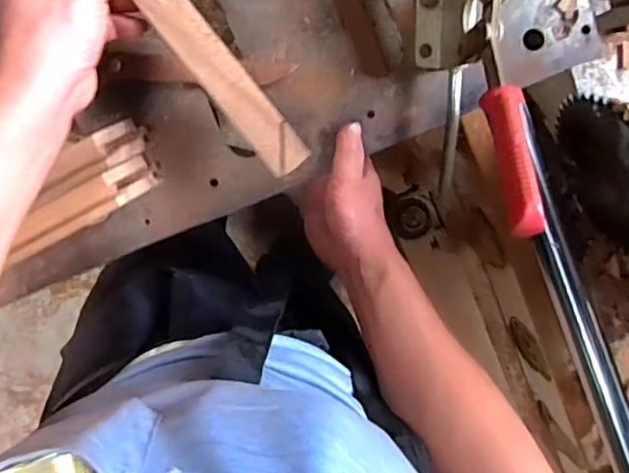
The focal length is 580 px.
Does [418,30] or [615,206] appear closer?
[418,30]

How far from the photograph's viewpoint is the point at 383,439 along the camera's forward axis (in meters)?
0.355

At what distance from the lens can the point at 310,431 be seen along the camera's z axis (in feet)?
1.013

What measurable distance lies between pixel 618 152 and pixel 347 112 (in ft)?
0.976

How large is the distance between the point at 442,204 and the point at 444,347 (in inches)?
14.53

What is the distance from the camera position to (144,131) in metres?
0.472

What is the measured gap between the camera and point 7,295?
0.481 meters

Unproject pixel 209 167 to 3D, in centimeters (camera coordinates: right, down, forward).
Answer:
(-9.0, -6.0, 48.9)

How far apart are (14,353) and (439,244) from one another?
1044mm

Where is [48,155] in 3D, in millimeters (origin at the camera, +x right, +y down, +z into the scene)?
(-162, -50, 345)

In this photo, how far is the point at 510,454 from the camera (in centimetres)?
40.1

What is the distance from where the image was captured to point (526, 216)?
0.347m

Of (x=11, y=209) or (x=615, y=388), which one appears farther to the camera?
(x=615, y=388)

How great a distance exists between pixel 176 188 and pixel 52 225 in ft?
0.337

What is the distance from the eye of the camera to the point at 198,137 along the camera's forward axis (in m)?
0.482

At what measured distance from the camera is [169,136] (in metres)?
0.478

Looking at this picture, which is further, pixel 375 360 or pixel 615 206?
pixel 615 206

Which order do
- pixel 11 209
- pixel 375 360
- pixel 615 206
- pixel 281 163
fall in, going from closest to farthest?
pixel 11 209 < pixel 281 163 < pixel 375 360 < pixel 615 206

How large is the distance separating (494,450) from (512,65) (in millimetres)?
308

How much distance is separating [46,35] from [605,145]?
1.779 feet

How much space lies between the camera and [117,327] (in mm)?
539

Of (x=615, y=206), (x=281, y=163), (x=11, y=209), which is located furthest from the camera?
(x=615, y=206)

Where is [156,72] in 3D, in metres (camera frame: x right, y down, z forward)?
(-0.126, -0.131, 0.448)
